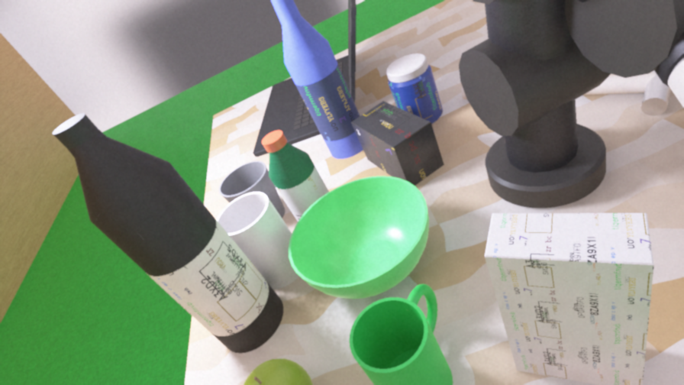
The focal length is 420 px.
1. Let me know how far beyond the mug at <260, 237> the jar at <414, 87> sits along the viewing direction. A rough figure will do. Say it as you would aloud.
Fifteen centimetres.
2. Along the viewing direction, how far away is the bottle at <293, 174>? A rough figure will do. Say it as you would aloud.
Fifty-four centimetres.
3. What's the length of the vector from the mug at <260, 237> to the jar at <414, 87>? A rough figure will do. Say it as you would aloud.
Thirty-four centimetres.
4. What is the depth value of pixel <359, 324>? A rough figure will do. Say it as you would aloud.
Thirty-seven centimetres.
